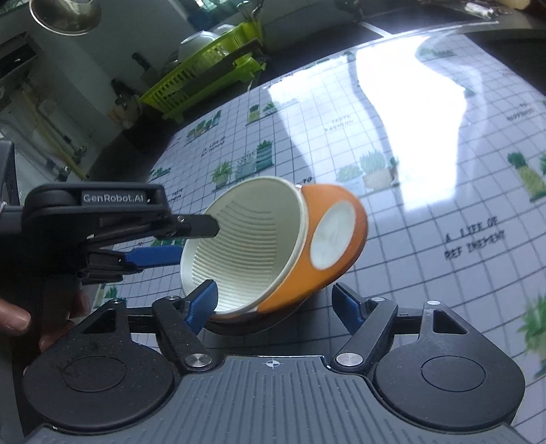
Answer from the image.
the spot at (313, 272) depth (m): 0.13
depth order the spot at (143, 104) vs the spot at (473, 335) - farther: spot at (143, 104)
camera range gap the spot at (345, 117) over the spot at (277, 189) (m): 0.15
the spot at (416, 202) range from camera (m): 0.19
